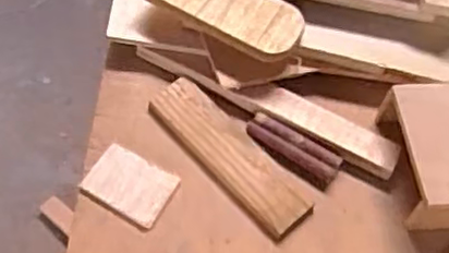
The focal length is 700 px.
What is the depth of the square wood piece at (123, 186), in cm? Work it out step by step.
Edges: (95, 162), (165, 206)
Physical size ≈ 8.1 cm
Size in pixels = √((165 − 95)² + (206 − 162)²) = 83 px
Distance = focal length × physical size ÷ size in pixels = 700 × 8.1 ÷ 83 = 68.3 cm
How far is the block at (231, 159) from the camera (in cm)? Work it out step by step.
Edges: (164, 87), (298, 225)
Physical size ≈ 19.5 cm
Size in pixels = √((298 − 164)² + (225 − 87)²) = 192 px
Distance = focal length × physical size ÷ size in pixels = 700 × 19.5 ÷ 192 = 71.1 cm
